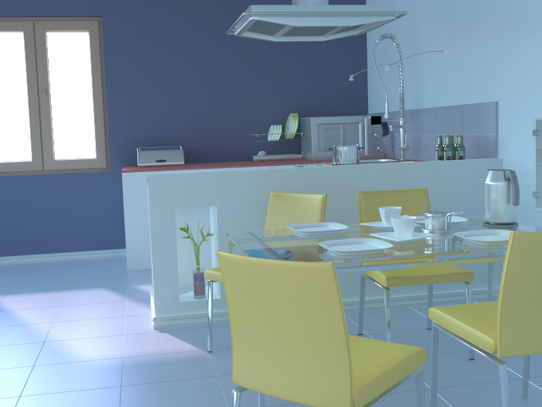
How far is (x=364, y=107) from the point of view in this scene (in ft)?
19.2

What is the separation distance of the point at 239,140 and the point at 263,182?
222 cm

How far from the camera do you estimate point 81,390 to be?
264cm

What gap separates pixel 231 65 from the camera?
5.59 m

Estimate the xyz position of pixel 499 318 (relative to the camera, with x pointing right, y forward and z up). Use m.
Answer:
(0.65, 1.90, -0.33)

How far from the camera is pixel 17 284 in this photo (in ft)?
15.2

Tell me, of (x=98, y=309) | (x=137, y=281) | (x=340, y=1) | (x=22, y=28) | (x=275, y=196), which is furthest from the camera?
(x=340, y=1)

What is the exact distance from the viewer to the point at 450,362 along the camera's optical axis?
2.83 metres

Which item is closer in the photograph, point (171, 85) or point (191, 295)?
point (191, 295)

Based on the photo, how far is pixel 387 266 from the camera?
215 cm

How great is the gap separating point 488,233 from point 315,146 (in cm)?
308

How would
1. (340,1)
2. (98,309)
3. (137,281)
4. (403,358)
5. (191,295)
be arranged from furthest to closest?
(340,1) → (137,281) → (98,309) → (191,295) → (403,358)

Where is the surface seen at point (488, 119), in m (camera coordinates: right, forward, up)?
(1.26, 3.85, 0.49)

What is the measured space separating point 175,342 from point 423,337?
119cm

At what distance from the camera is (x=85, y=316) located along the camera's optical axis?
3732 millimetres

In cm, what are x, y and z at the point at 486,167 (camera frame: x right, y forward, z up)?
(121, 374, 20)

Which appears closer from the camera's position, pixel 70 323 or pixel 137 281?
pixel 70 323

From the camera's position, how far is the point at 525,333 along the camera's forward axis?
1.91m

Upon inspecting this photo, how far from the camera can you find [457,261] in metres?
2.20

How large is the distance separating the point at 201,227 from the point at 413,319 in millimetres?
1278

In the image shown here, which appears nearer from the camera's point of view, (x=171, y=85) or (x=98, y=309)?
(x=98, y=309)

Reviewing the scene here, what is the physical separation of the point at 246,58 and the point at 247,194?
243cm

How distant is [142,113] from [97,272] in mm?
1395
